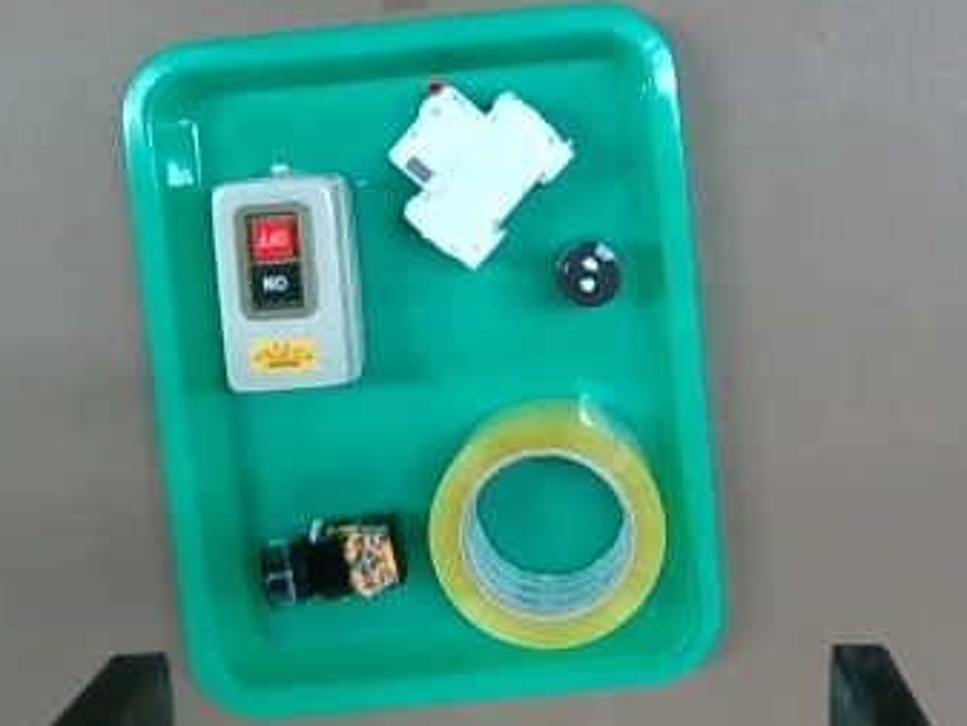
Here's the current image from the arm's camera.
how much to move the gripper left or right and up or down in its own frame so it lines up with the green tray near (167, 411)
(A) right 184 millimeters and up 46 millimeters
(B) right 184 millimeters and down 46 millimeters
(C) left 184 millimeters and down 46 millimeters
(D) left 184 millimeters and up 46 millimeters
C

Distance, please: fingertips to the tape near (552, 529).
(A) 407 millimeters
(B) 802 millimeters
A

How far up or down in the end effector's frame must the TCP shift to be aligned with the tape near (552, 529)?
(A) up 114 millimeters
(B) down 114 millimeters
B

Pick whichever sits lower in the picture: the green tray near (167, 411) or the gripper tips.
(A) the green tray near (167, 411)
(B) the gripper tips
B

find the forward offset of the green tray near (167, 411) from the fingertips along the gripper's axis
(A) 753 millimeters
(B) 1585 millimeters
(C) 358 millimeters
C

